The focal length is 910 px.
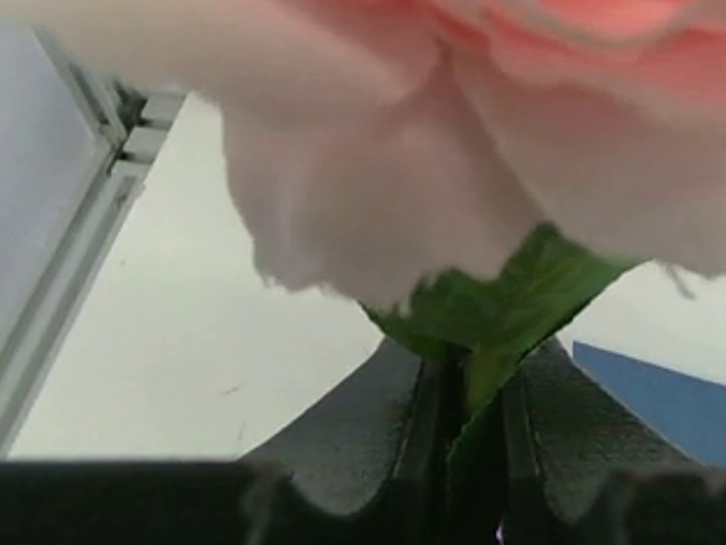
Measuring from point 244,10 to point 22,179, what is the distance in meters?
0.564

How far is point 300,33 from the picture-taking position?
0.222 feet

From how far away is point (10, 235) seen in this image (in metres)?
0.590

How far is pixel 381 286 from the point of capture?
0.250ft

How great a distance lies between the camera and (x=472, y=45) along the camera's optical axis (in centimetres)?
6.9

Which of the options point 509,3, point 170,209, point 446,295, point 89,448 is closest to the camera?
point 509,3

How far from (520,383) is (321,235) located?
0.037 m

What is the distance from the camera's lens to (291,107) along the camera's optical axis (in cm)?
7.1

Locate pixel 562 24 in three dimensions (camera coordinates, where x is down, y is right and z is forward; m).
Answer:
(-0.018, 0.015, 0.064)

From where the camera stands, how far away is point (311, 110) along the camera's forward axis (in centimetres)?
7.1

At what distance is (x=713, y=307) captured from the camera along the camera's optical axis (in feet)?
1.586

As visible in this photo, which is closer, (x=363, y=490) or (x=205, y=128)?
(x=363, y=490)

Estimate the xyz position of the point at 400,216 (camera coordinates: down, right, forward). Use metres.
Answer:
(-0.004, 0.003, 0.073)

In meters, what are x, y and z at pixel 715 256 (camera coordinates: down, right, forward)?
(-0.001, 0.028, 0.070)

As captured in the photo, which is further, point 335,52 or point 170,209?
point 170,209

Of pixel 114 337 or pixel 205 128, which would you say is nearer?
pixel 114 337

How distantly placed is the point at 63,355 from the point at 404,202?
0.498 metres

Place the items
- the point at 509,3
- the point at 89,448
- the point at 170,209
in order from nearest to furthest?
the point at 509,3 → the point at 89,448 → the point at 170,209

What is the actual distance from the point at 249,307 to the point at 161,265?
6.5 cm

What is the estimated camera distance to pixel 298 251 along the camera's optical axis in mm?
76

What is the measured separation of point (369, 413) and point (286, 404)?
1.351 feet

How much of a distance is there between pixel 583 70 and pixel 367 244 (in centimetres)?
2.2

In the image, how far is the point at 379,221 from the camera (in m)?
0.073
